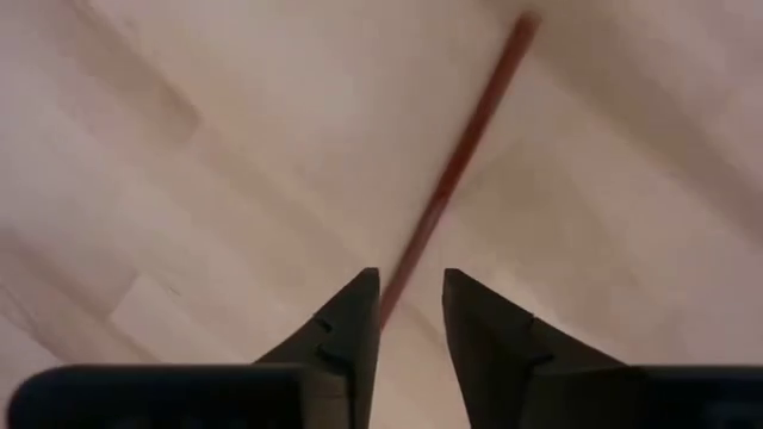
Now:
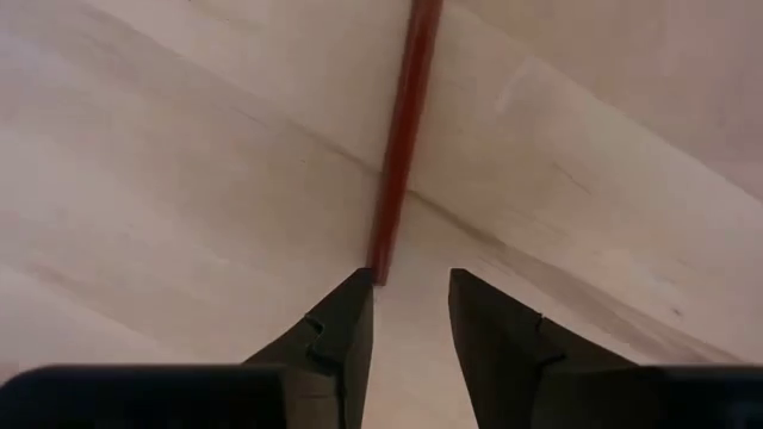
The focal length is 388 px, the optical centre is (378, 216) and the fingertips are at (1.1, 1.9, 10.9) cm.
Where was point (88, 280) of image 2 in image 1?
[197, 305]
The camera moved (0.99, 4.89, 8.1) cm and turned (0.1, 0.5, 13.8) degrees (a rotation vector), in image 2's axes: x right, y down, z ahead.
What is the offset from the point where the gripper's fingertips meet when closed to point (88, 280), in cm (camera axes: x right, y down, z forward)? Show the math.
Same point in image 1: (197, 305)
Lens distortion: small
Without the rotation = (197, 305) rotated by (-0.1, -0.5, -13.8) degrees = (220, 347)
Shift in x = 220 - 88 = 132 px
Pixels from centre = 220 - 378 = -158 px
Depth = (focal length * move right - pixels from centre * move ahead) / shift = (388 * 0.99 - (-158) * 8.1) / 132 = (384.12 - (-1279.8)) / 132 = 1663.92 / 132 = 12.6 cm
Right of the camera = (x - centre x) * depth / focal length = (88 - 378) * 12.6 / 388 = -9.4 cm
Down from the camera = (y - centre y) * depth / focal length = (280 - 216) * 12.6 / 388 = 2.1 cm
Offset = (right, down, depth) - fingertips = (-9.4, 2.1, 12.6) - (1.1, 1.9, 10.9) = (-10.5, 0.2, 1.7) cm
Between the fingers? no
